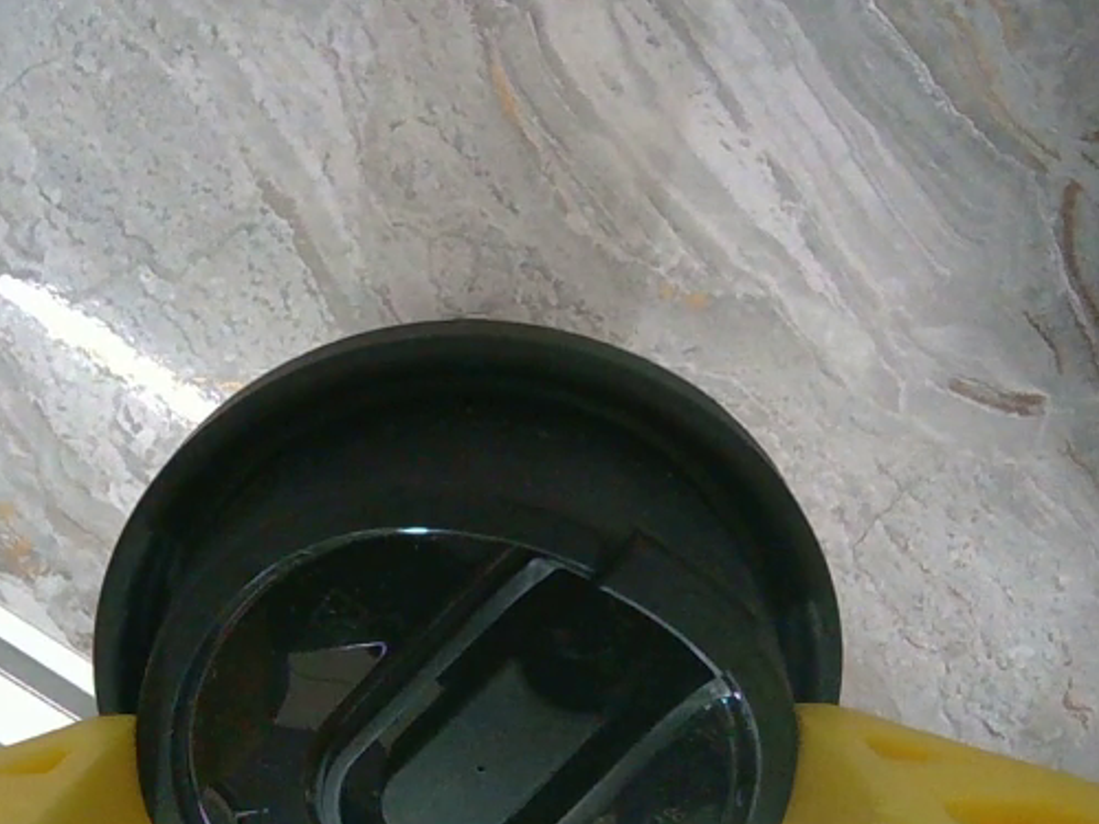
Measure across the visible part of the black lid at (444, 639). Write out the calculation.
True size ≈ 8.5 cm
Endpoints: (97, 639), (838, 639)
Size in the image = 838 - 97 = 741 px
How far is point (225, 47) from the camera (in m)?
0.191
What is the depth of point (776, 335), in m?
0.203
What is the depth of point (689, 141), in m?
0.192
